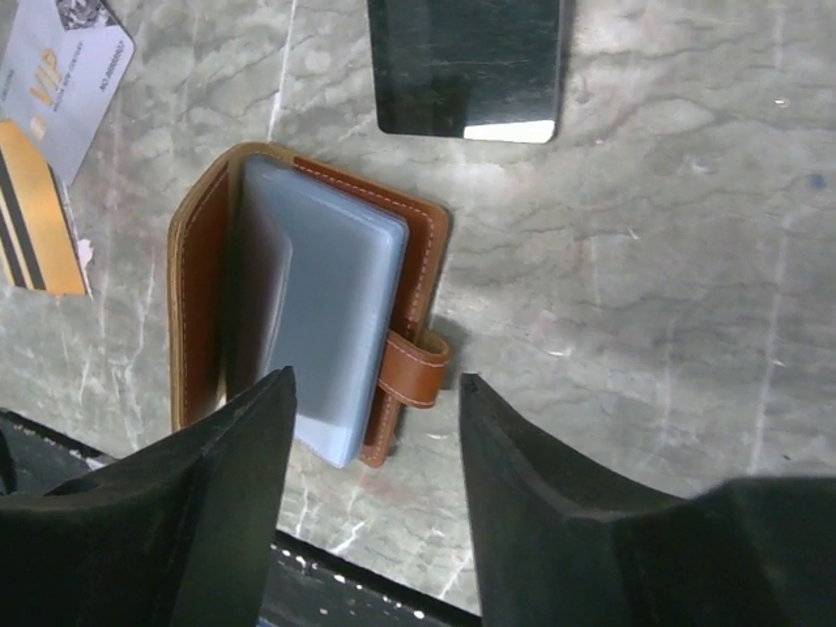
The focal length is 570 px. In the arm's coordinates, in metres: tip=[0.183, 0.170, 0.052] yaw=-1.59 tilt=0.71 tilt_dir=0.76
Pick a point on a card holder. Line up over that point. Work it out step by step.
Card holder: pixel (425, 218)
Spot straight below the gripper: (450, 323)
Gap right in the picture ≈ -0.008 m
Gap up in the picture ≈ 0.035 m
Picture right, in the arm's axes = (cos(yaw), sin(yaw)) = (cos(-1.59), sin(-1.59)) = (-0.019, -1.000)
Picture up, in the arm's axes = (-sin(yaw), cos(yaw)) = (1.000, -0.019)
Move = gap right × picture right + gap up × picture up = -0.008 × (-0.019, -1.000) + 0.035 × (1.000, -0.019) = (0.035, 0.007) m
New position = tip + move = (0.183, 0.170) + (0.035, 0.007) = (0.218, 0.177) m
Length of the move = √(0.035² + 0.007²) = 0.036 m
Already lined up (within 0.02 m)? 0.036 ≥ 0.02, so no
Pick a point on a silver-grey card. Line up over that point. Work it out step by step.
Silver-grey card: pixel (68, 52)
Spot straight below the gripper: (450, 323)
Gap right in the picture ≈ -0.170 m
Gap up in the picture ≈ 0.085 m
Picture right, in the arm's axes = (cos(yaw), sin(yaw)) = (cos(-1.59), sin(-1.59)) = (-0.019, -1.000)
Picture up, in the arm's axes = (-sin(yaw), cos(yaw)) = (1.000, -0.019)
Move = gap right × picture right + gap up × picture up = -0.170 × (-0.019, -1.000) + 0.085 × (1.000, -0.019) = (0.088, 0.168) m
New position = tip + move = (0.183, 0.170) + (0.088, 0.168) = (0.271, 0.338) m
Length of the move = √(0.088² + 0.168²) = 0.190 m
Already lined up (within 0.02 m)? 0.190 ≥ 0.02, so no
